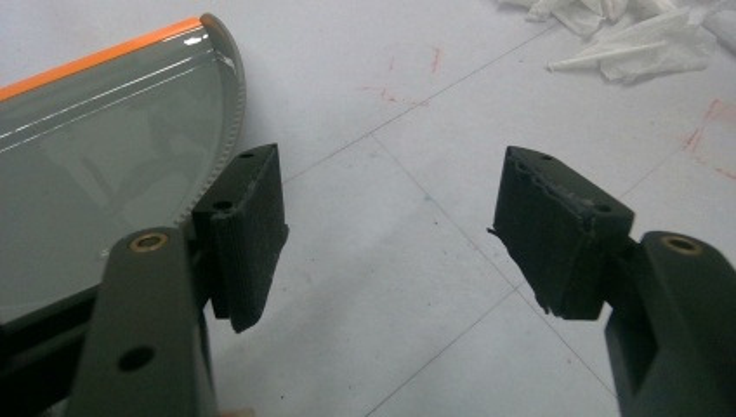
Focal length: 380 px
Which is further into the scene, the surface at 705,35 or the dustpan seen at 105,165? Answer in a sentence.
The surface at 705,35 is further away.
When you look at this photo, can you tell me which of the two, the surface at 417,391 or the surface at 613,249, is positioned farther away from the camera that took it? Answer in a sentence.
The surface at 417,391 sits farther back.
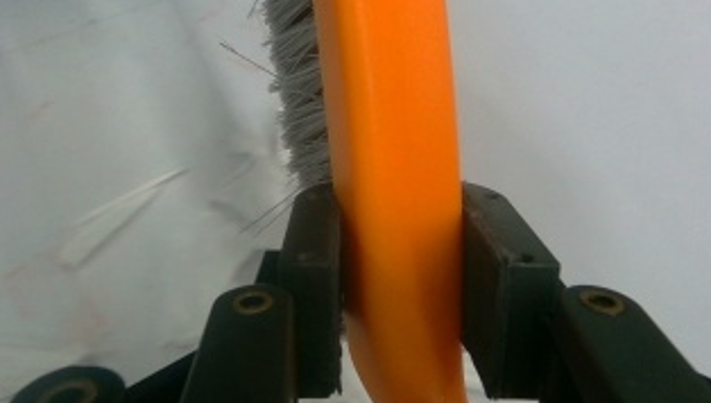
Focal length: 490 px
Which is further into the scene, the surface at 21,7 or the surface at 363,109? Answer in a sentence.
The surface at 21,7 is further away.
When you look at this photo, can you tell me which of the two, the orange handle seen at 388,139 or the surface at 574,225, is positioned farther away from the camera that took it? Answer in a sentence.
The surface at 574,225 sits farther back.
